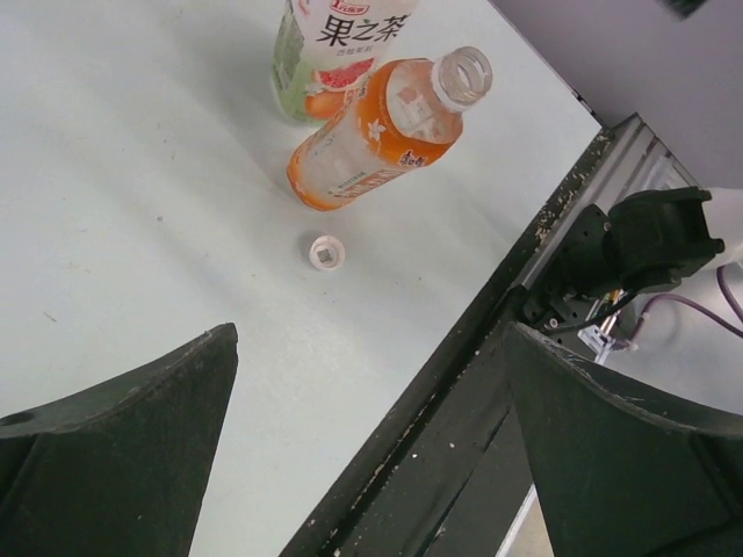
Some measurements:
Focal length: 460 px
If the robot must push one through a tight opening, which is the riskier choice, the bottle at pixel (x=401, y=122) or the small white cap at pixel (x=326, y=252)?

the bottle

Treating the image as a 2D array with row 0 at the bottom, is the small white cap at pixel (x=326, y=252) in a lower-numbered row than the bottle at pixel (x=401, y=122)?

yes

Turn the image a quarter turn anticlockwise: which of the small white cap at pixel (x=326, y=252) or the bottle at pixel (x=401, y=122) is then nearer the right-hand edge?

the small white cap

